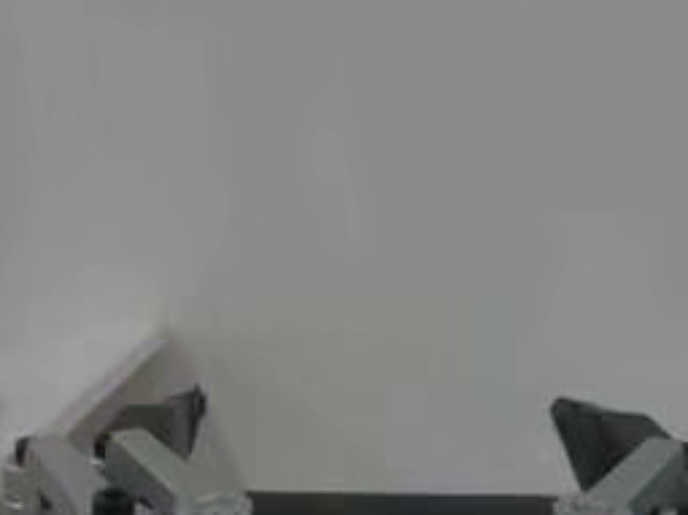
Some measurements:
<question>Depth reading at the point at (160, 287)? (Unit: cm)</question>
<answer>76.7 centimeters.</answer>
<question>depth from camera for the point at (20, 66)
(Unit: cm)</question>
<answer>75.7 centimeters.</answer>
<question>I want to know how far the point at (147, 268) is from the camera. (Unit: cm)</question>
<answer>76.7 centimeters.</answer>
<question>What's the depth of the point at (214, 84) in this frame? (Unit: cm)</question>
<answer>72.5 centimeters.</answer>
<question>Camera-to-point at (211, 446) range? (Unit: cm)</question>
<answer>78.4 centimeters.</answer>
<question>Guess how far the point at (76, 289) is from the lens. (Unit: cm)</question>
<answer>78.4 centimeters.</answer>
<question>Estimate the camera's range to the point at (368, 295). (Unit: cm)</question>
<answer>73.2 centimeters.</answer>
